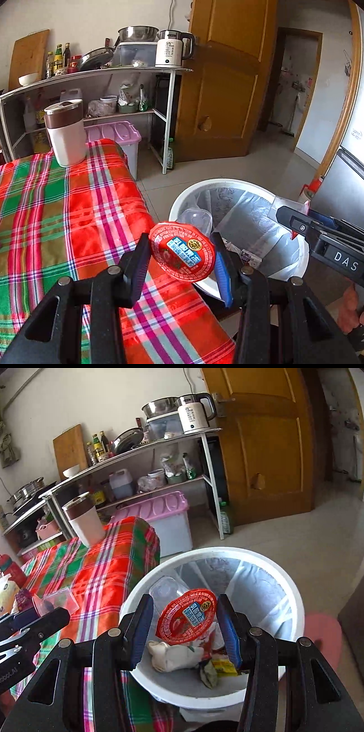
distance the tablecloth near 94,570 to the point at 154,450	116.4 centimetres
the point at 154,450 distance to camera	116.4 centimetres
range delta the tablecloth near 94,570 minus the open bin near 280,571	12.0 centimetres
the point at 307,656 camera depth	5.0 centimetres
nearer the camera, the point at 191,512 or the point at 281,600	the point at 281,600
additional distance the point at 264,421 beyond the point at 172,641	68.0 centimetres
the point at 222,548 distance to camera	28.5 centimetres
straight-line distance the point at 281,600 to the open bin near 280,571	4.0 centimetres
